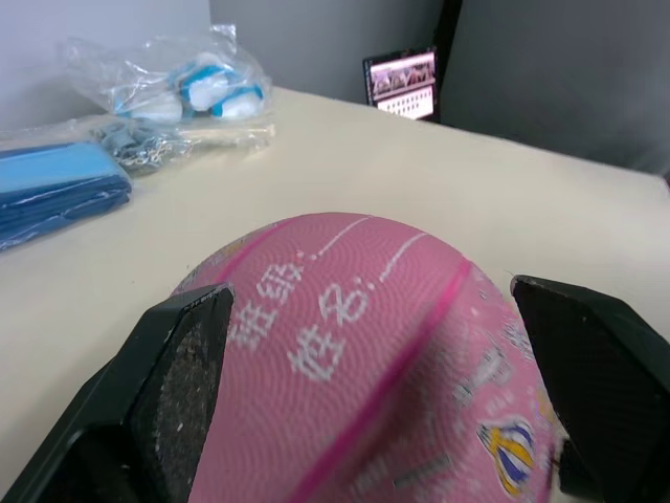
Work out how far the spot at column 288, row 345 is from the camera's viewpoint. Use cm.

11.5 centimetres

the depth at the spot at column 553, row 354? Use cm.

8.7 centimetres

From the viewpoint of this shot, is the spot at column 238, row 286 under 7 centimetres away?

Nope

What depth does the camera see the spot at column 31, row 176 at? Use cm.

37.4 centimetres

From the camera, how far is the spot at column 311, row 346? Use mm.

114 millimetres

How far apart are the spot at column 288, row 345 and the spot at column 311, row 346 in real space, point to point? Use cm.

0.6 centimetres

